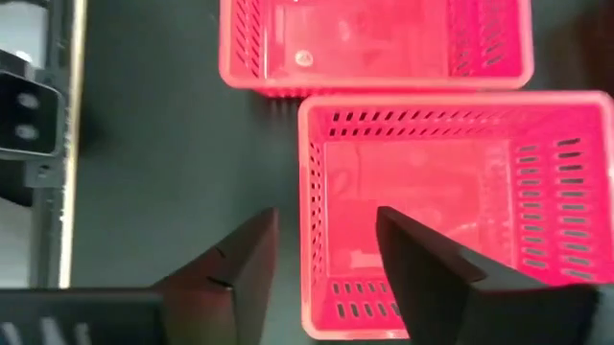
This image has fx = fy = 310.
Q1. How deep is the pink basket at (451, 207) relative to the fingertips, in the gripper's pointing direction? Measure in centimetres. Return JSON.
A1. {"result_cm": 8.3}

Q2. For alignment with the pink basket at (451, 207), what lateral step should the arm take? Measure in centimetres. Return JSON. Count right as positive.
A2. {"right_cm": 8.3}

